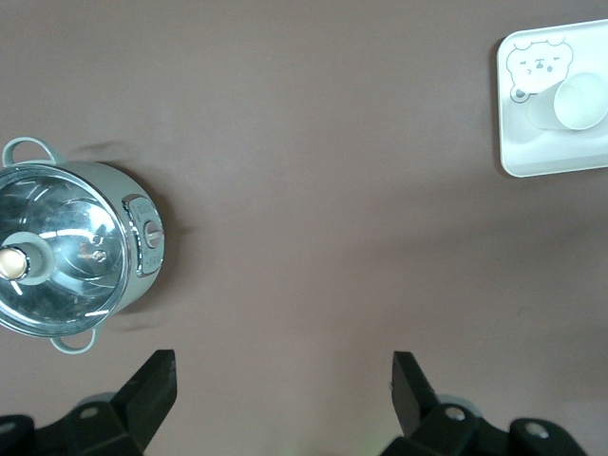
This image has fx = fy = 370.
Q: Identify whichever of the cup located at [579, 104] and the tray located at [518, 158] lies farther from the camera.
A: the tray
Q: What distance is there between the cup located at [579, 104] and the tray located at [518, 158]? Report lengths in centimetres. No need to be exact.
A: 11 cm
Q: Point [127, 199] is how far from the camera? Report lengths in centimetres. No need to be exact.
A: 52 cm
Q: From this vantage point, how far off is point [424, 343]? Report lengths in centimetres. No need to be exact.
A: 65 cm
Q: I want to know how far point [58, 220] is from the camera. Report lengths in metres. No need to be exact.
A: 0.54 m
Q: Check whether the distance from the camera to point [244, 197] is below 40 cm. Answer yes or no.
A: no
